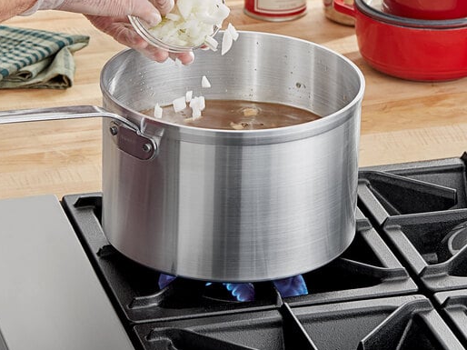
<question>is the aluminum sauce pan near x=235, y=168 over 0.11 metres wide
Answer yes or no.</question>
<answer>Yes.</answer>
<question>What's the depth of the glass bowl near x=174, y=46 in this frame? A rough figure will do.</question>
<answer>About 1.7 metres.</answer>
